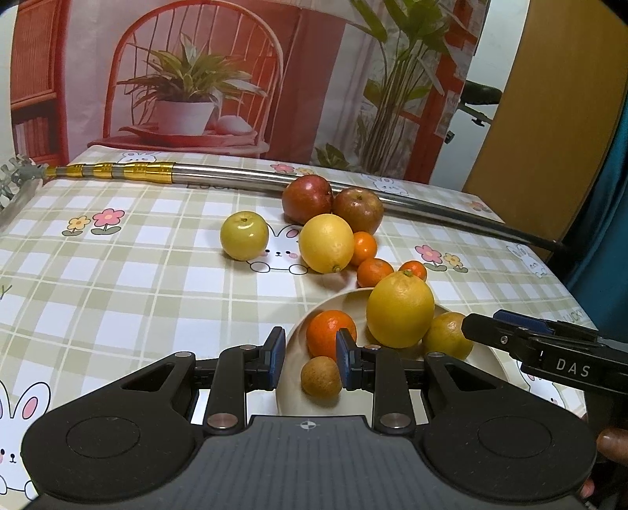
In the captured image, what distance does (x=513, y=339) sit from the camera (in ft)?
0.452

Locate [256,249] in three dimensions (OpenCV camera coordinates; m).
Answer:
(-0.047, -0.011, 0.260)

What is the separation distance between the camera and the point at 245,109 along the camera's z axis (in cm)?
59.5

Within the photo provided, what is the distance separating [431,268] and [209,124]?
0.566 m

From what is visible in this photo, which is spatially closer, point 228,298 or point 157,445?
point 157,445

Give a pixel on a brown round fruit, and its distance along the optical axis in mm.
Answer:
[321, 377], 165 mm

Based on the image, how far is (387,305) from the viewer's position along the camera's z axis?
0.647 ft

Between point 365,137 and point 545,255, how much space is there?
22.25 inches

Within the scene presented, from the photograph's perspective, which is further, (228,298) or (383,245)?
(383,245)

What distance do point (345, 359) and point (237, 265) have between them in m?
0.182

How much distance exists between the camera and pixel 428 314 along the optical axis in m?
0.198

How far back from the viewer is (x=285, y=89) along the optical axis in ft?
1.916

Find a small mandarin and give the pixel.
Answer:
(328, 334)

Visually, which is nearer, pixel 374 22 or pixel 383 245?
pixel 383 245

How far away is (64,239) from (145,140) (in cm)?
45.3

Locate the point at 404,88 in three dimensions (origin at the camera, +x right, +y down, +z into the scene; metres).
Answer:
(0.246, -0.447, 0.620)

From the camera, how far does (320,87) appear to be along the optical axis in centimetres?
59.5

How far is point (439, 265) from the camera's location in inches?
13.76

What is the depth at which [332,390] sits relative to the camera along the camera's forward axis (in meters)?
0.166
